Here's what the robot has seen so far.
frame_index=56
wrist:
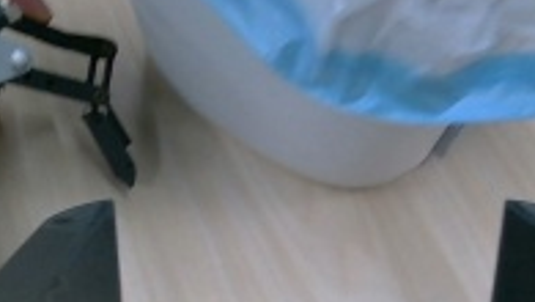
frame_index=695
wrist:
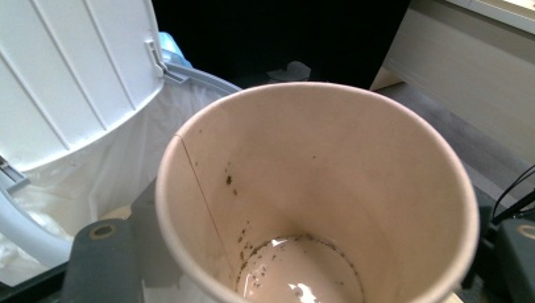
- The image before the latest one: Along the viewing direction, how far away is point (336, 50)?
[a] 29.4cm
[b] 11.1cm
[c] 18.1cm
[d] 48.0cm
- [c]
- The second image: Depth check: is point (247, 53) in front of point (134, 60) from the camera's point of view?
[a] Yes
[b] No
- [b]
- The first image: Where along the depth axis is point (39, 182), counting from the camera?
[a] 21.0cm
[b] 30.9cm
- [b]
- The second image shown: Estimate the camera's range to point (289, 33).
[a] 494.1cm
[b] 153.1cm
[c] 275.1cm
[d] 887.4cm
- [b]
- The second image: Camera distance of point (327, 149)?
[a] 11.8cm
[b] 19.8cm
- [a]
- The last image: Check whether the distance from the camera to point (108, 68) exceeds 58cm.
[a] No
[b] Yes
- [a]
